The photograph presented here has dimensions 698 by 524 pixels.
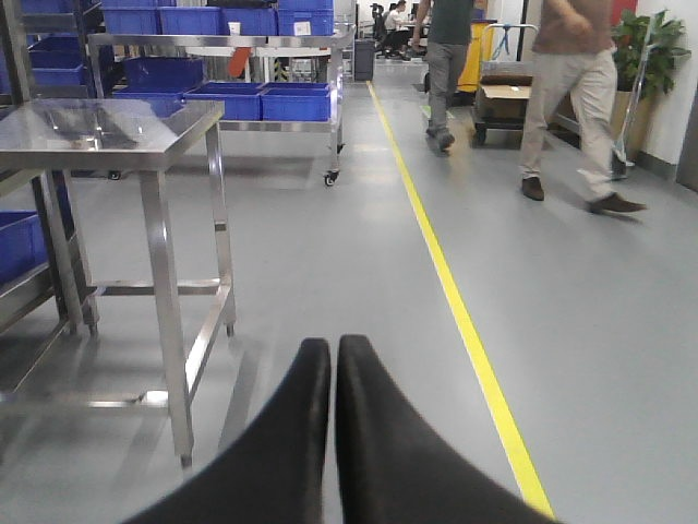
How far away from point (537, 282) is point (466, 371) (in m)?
0.72

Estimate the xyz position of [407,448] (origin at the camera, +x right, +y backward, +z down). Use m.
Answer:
(0.008, -0.064, 0.024)

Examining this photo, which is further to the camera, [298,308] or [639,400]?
[298,308]

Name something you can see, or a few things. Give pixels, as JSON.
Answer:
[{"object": "wheeled steel rack", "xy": [277, 126]}, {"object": "steel table", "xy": [110, 137]}]

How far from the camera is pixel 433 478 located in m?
0.06

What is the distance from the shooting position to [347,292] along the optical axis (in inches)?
81.20

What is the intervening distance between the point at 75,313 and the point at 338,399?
1.91m

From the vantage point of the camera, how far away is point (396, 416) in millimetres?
67

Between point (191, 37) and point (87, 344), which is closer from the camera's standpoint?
point (87, 344)

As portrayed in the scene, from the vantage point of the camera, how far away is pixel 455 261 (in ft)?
7.68

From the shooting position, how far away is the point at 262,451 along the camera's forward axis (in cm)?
6.5

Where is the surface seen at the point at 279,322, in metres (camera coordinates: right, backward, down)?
(-0.199, -1.844, 0.285)

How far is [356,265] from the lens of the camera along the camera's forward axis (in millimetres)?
2281

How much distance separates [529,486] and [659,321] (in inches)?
37.98

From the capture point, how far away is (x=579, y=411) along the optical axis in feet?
4.80

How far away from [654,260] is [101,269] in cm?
237.0

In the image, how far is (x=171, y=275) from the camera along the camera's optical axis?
111.6 cm

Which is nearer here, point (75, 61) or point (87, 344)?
point (87, 344)
